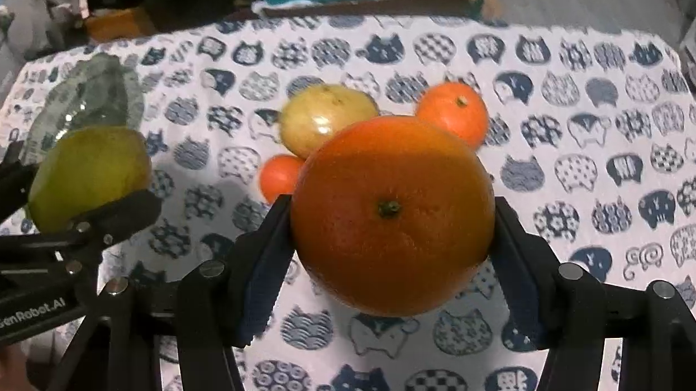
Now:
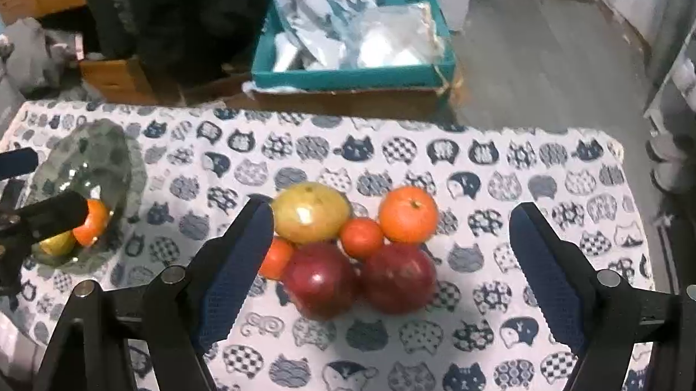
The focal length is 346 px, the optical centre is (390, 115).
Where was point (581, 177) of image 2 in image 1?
[642, 83]
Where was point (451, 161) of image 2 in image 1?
[496, 59]
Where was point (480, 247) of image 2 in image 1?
[538, 160]
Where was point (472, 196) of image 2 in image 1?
[524, 100]
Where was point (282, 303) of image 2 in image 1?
hidden
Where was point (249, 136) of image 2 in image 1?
[257, 46]
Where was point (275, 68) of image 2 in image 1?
out of view
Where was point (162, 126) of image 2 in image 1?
[161, 52]
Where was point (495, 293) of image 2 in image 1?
[559, 217]
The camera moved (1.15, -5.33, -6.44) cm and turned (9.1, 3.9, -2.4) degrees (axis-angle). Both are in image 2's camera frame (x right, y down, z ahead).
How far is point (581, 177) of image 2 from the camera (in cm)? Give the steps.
In image 1: (642, 83)
Lens distortion: too large to triangulate
Depth by eye ≈ 38.8 cm
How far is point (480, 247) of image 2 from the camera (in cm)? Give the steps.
In image 1: (538, 160)
Lens distortion: too large to triangulate
Depth by eye ≈ 34.9 cm
